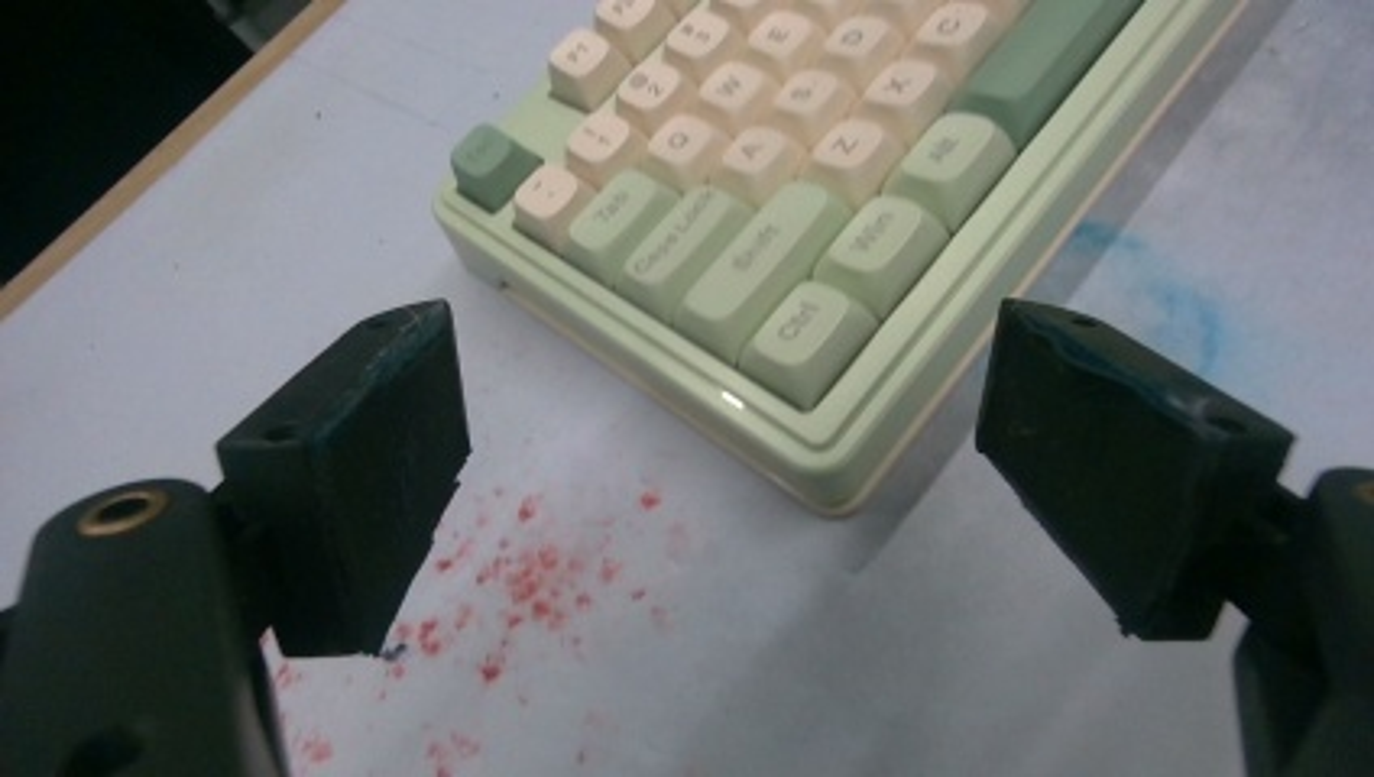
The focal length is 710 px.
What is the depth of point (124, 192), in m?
0.390
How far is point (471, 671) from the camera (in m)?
0.154
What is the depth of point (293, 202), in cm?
28.4
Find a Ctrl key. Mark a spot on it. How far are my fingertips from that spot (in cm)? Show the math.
Where the fingertips would meet: pixel (718, 359), depth ~ 10.8 cm
Ctrl key: pixel (494, 163), depth ~ 17.8 cm
Forward = object depth - fingertip depth = 17.8 - 10.8 = 7.0 cm
Right of the fingertips ~ -5.4 cm
Down from the fingertips ~ -5.3 cm
Straight-line distance = sqrt(forward**2 + right**2 + down**2) = sqrt(7.0**2 + (-5.4)**2 + (-5.3)**2) = 10.3 cm
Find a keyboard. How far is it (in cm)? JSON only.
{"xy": [769, 189], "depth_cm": 15.4}
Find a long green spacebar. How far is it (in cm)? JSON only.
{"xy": [1032, 69], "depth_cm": 14.1}
